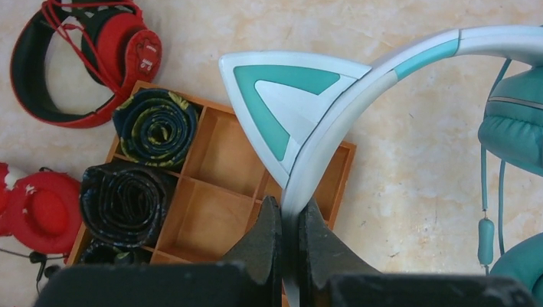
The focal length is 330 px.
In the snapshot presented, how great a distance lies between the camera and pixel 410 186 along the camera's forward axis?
38.1cm

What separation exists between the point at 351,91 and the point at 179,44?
38.5cm

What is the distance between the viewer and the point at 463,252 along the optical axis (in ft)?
1.185

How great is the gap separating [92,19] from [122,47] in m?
0.043

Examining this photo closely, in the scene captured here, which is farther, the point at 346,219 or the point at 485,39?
the point at 346,219

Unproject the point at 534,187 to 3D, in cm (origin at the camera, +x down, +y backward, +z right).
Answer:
(3.9, -36.4, 30.8)

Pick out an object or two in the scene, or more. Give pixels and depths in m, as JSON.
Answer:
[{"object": "teal over-ear headphones", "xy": [515, 144], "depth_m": 0.116}]

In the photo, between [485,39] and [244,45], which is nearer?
[485,39]

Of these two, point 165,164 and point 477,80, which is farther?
point 477,80

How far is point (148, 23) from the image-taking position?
1.496 ft

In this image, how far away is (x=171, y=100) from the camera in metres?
0.375

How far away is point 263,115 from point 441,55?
0.063m

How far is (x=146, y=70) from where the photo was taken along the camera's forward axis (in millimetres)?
397

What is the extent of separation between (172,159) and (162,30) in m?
0.198

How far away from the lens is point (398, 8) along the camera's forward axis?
42.1 centimetres

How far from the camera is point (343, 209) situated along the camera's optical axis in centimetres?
38.5

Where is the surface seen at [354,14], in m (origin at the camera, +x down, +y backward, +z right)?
(-0.179, -0.426, 0.107)

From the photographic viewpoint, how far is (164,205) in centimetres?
34.3
